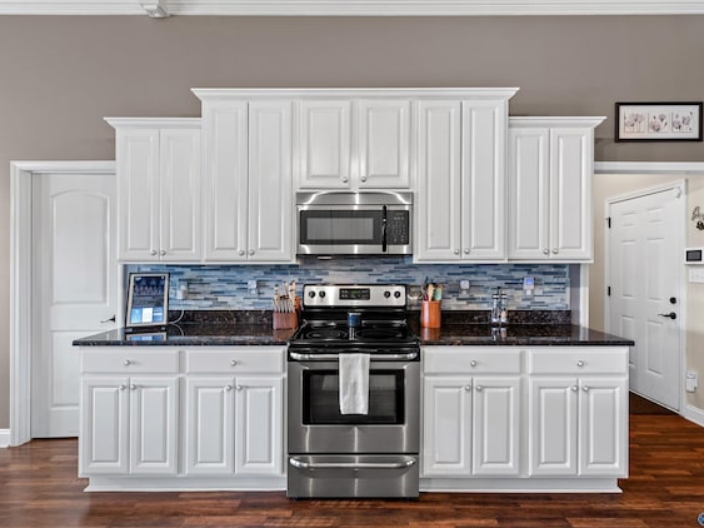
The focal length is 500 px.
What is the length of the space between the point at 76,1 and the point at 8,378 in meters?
2.85

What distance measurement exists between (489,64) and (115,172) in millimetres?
2843

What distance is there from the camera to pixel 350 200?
10.8 ft

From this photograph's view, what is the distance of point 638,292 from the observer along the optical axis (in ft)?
16.8

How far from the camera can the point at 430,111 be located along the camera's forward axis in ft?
10.8

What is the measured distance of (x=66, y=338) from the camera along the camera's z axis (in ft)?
12.8

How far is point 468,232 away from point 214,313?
1927 mm

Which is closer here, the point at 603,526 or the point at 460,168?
the point at 603,526

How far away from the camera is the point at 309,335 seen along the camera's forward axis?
10.1ft

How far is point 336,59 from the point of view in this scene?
3.71 metres

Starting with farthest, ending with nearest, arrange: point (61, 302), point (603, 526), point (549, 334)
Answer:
point (61, 302)
point (549, 334)
point (603, 526)

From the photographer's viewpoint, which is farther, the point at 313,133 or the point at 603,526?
the point at 313,133

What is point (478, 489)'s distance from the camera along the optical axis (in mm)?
3030

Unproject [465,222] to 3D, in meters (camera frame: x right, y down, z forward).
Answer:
(0.75, -0.28, 3.31)

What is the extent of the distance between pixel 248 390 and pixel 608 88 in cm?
335

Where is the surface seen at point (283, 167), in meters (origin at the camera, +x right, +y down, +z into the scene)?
(-0.46, -0.64, 3.30)

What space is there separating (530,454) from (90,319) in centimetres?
332

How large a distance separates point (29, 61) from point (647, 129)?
465 cm

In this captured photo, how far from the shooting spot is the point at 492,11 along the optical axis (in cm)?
369

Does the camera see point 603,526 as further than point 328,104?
No

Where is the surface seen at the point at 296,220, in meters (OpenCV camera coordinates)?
(-0.37, -0.29, 3.33)

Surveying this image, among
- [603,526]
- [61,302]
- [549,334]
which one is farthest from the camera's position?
[61,302]

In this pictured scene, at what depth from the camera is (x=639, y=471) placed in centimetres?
333
